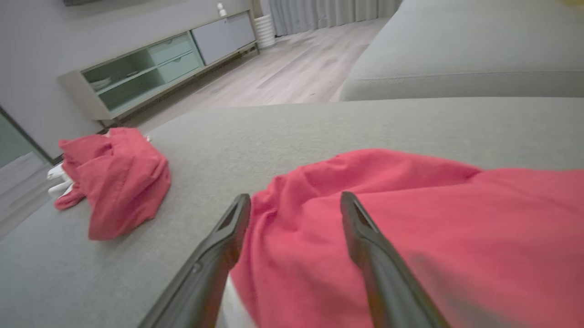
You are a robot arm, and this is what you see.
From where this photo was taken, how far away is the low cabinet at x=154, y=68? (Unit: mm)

1798

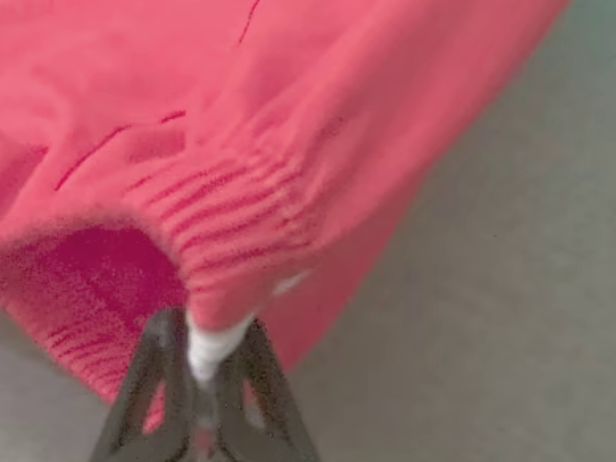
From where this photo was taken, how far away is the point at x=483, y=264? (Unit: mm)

217

